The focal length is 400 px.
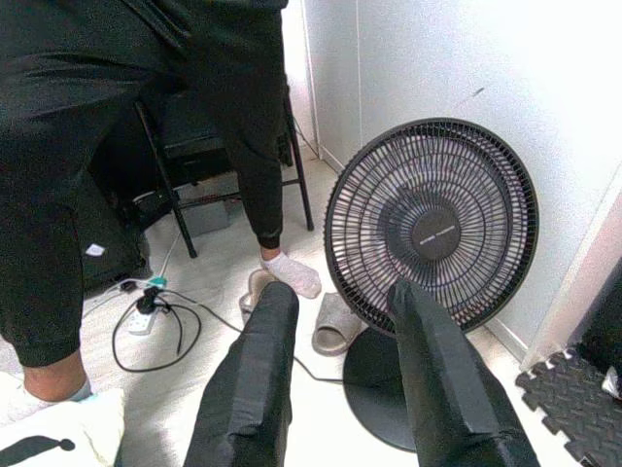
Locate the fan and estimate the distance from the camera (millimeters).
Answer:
(432,228), 596 millimeters

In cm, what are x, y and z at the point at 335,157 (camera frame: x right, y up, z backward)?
(8.1, 26.7, -144.2)

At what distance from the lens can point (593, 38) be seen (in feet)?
1.73

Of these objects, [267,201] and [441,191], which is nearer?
[441,191]

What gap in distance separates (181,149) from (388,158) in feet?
2.26

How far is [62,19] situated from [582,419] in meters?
1.10

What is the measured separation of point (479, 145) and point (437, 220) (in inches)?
4.86

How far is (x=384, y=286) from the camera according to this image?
62.2 cm

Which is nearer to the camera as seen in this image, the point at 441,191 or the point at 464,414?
the point at 464,414

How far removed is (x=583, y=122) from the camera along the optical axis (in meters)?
0.58

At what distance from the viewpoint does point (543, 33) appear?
1.916 feet

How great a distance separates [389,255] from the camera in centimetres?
61.2

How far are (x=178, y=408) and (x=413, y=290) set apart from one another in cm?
97.8

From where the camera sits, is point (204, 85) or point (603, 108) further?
point (204, 85)

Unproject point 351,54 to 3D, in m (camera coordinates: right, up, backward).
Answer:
(0.105, 0.485, -1.097)

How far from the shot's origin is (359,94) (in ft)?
3.71

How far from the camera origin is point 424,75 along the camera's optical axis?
84.3 cm

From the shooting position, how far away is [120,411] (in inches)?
23.80
